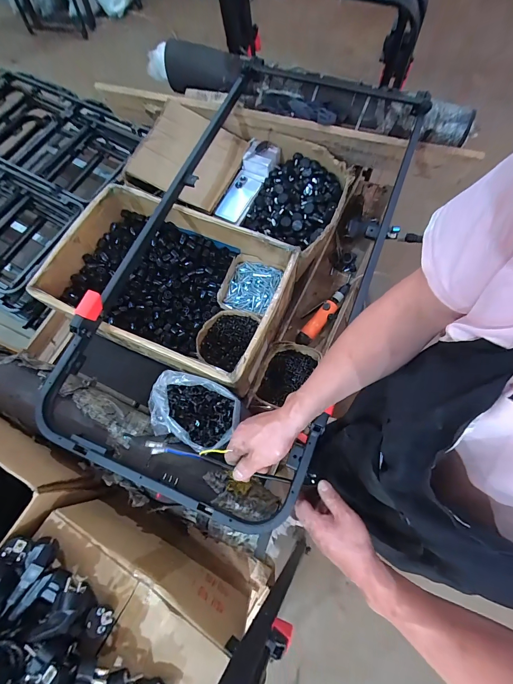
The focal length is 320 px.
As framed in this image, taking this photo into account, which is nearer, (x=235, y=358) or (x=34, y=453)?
(x=34, y=453)

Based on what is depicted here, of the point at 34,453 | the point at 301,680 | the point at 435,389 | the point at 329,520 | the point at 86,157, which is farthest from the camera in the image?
the point at 86,157

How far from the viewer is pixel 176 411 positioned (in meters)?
0.618

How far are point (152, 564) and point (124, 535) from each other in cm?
7.3

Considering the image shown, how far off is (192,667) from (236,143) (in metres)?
1.133

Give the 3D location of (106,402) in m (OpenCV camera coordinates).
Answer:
(-0.291, 0.117, 0.616)

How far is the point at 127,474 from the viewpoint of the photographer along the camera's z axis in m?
0.521

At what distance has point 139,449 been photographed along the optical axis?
0.570 meters

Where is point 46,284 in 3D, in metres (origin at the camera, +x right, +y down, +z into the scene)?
(-0.487, -0.133, 0.739)

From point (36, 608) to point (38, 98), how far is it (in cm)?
244.8

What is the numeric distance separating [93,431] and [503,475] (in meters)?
0.603

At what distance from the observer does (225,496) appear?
0.539 m

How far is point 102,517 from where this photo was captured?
0.539 metres

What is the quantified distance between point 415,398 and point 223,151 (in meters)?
0.878

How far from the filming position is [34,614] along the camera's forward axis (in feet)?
1.353

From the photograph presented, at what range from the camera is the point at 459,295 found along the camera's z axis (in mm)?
312

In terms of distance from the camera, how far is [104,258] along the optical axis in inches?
32.67

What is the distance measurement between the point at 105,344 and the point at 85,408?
24.2 centimetres

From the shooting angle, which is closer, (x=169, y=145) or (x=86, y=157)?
(x=169, y=145)

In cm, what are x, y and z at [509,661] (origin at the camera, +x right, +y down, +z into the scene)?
(25.6, 32.3, 32.2)

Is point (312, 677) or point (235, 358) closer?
point (235, 358)

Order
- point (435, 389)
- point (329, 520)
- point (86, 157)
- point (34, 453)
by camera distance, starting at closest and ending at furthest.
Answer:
point (435, 389) → point (329, 520) → point (34, 453) → point (86, 157)

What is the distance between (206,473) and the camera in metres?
0.555
